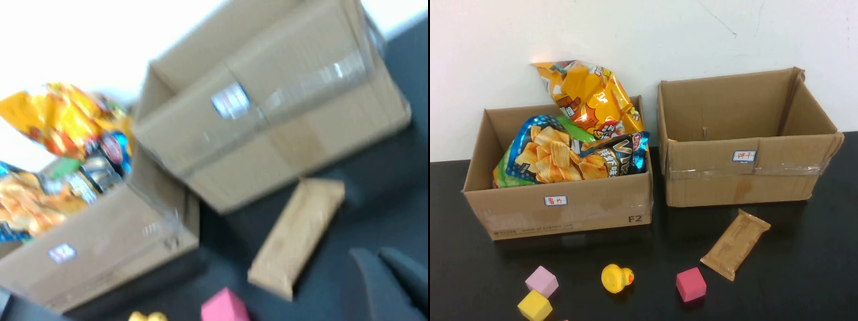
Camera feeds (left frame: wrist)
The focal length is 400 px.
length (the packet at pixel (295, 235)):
14.4 cm.
